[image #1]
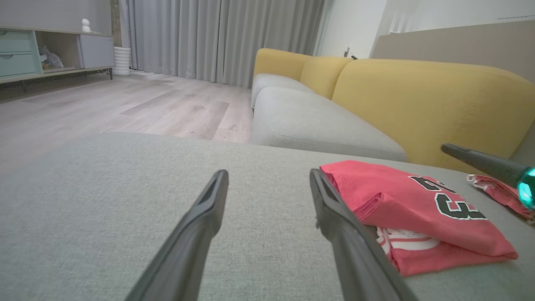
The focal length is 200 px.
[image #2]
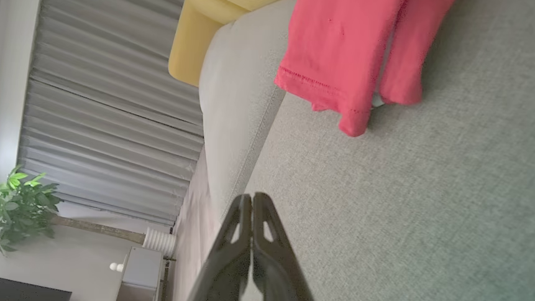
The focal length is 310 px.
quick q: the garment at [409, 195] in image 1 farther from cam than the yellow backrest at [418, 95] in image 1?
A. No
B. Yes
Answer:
A. No
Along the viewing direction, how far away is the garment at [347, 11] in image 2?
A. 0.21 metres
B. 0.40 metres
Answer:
A. 0.21 metres
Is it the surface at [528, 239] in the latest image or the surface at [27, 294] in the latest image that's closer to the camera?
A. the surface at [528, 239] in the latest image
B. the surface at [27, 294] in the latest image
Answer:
A. the surface at [528, 239] in the latest image
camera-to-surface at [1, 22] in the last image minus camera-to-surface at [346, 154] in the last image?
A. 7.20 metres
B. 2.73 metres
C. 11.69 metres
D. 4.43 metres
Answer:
B. 2.73 metres
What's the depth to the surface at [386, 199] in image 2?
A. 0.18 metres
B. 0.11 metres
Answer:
A. 0.18 metres
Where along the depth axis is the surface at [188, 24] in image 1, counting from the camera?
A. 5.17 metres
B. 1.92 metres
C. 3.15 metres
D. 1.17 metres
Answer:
C. 3.15 metres
